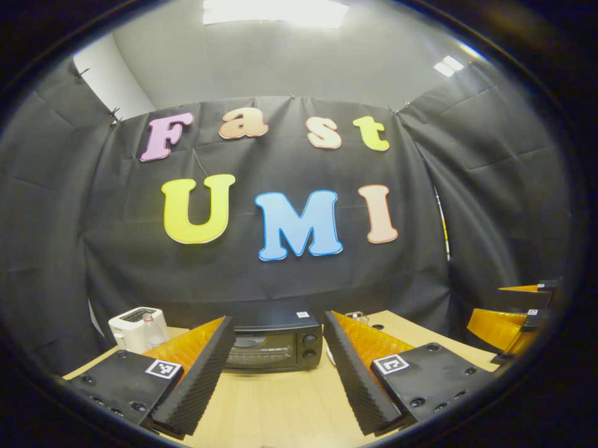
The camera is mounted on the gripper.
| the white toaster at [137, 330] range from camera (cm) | 39.2 |
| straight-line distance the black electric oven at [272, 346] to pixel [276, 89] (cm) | 283.3 |
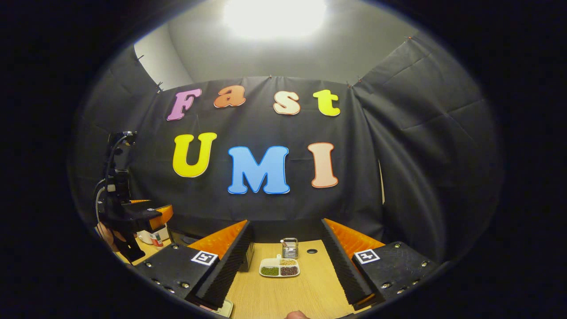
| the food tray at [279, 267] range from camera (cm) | 41.9 |
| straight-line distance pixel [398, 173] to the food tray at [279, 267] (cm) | 81.8 |
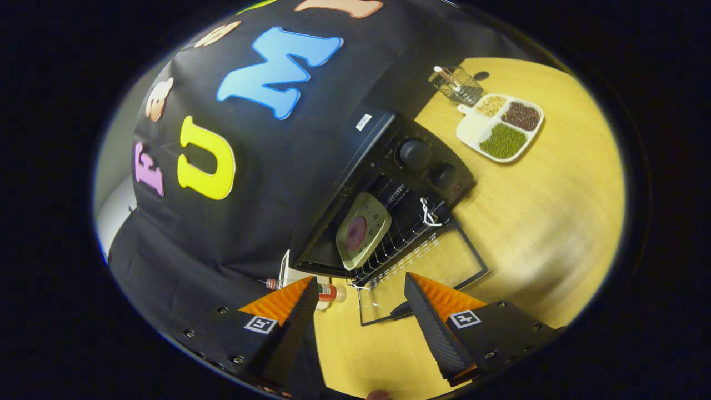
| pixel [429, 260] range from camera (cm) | 22.7 |
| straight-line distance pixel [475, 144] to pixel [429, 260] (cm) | 22.7 |
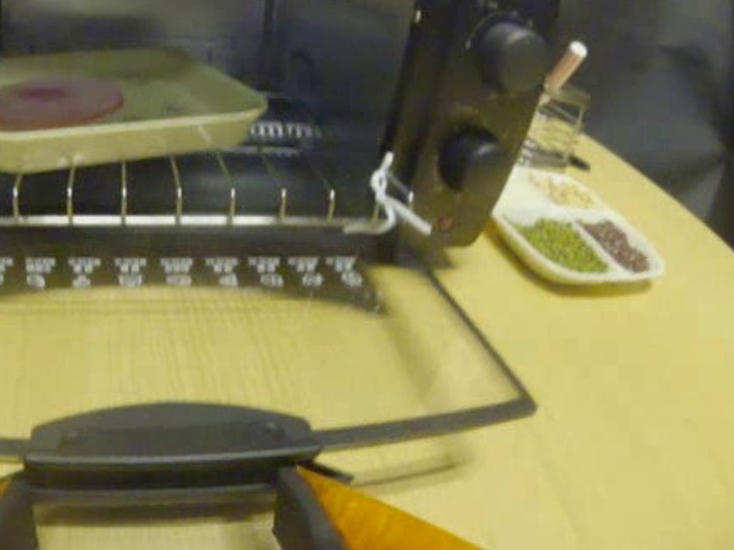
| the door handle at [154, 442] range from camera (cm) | 13.6 |
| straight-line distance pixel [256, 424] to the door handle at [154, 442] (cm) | 3.2 |
